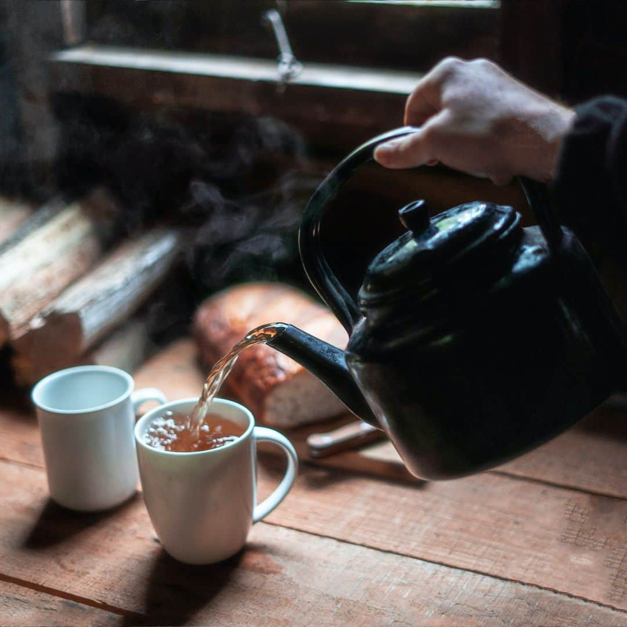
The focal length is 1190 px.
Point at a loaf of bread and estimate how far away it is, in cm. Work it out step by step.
Pixel: (265, 363)
Endpoints: (224, 290), (317, 420)
Size in pixels = sqrt((317 - 224)^2 + (420 - 290)^2) = 160 px
True size ≈ 15.7 cm
Depth = focal length * true size / size in pixels = 1190 * 15.7 / 160 = 116.8 cm
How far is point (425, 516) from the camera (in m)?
1.014
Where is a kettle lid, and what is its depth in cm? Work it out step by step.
Pixel: (440, 248)
Endpoints: (360, 290), (518, 213)
Size in pixels = sqrt((518 - 360)^2 + (290 - 213)^2) = 176 px
True size ≈ 11.6 cm
Depth = focal length * true size / size in pixels = 1190 * 11.6 / 176 = 78.4 cm
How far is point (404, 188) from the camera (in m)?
1.299
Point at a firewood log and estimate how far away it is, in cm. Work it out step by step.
Pixel: (97, 300)
Endpoints: (25, 358), (177, 235)
Size in pixels = sqrt((177 - 25)^2 + (358 - 235)^2) = 196 px
True size ≈ 20.0 cm
Depth = focal length * true size / size in pixels = 1190 * 20.0 / 196 = 121.4 cm
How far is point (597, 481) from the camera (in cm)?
105.3
